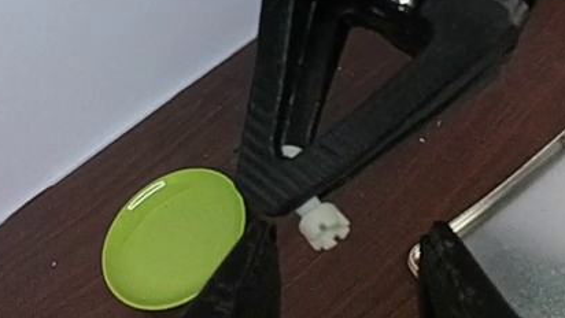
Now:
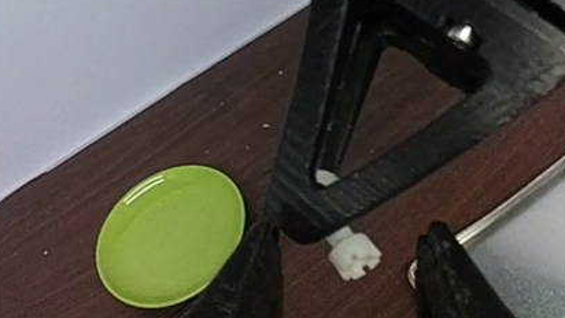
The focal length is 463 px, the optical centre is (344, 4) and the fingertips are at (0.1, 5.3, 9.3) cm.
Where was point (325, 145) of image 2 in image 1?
[289, 119]
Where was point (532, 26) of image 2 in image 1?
out of view
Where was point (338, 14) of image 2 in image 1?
out of view
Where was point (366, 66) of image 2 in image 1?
[331, 46]
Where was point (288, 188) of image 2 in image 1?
[256, 162]
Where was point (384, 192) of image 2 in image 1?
[346, 158]
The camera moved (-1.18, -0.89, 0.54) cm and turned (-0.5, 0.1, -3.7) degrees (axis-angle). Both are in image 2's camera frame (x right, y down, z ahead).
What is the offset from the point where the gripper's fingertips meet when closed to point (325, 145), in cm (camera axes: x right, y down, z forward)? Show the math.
In image 1: (289, 119)
Lens distortion: small
With the camera's turn undone = (289, 119) rotated by (0.5, -0.1, 3.7) degrees = (281, 111)
Disparity in x = 281 - 325 = -44 px
Pixels from centre = 281 - 344 = -63 px
Depth = (focal length * move right - pixels from centre * move ahead) / disparity = (463 * (-1.18) - (-63) * 0.54) / (-44) = (-546.34 - (-34.02)) / (-44) = -512.32 / (-44) = 11.6 cm
Right of the camera ≈ -0.5 cm
Down from the camera ≈ 3.7 cm
Offset = (right, down, depth) - fingertips = (-0.5, 3.7, 11.6) - (0.1, 5.3, 9.3) = (-0.6, -1.6, 2.3) cm
If I closed now, would that point be between the fingertips? no
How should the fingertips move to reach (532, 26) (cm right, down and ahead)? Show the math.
In image 1: out of view, so can't triangulate
Depth by eye ≈ 8.7 cm
Right of the camera ≈ 3.7 cm
Down from the camera ≈ 0.4 cm
Offset = (right, down, depth) - fingertips = (3.7, 0.4, 8.7) - (0.1, 5.3, 9.3) = (3.6, -4.9, -0.6) cm
If I closed now, would that point be between the fingertips? no
